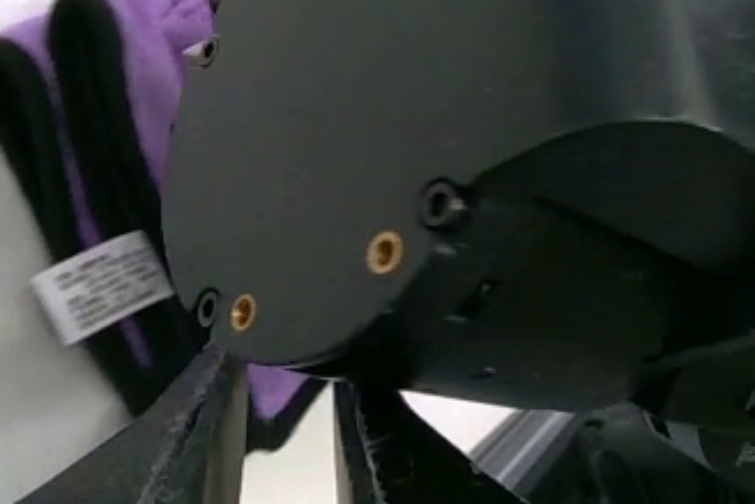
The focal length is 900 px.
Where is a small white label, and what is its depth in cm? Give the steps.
Location: (113, 279)
Opposite edges: (85, 252), (118, 318)
Size in the image = √((118 - 85)² + (318 - 252)²) = 74 px
Physical size ≈ 2.0 cm
Depth = focal length × physical size / size in the image = 900 × 2.0 / 74 = 24.3 cm
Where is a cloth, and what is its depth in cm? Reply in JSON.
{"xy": [79, 84], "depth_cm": 25.2}
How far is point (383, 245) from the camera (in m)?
0.09
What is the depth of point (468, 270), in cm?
8.9
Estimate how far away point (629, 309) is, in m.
0.10
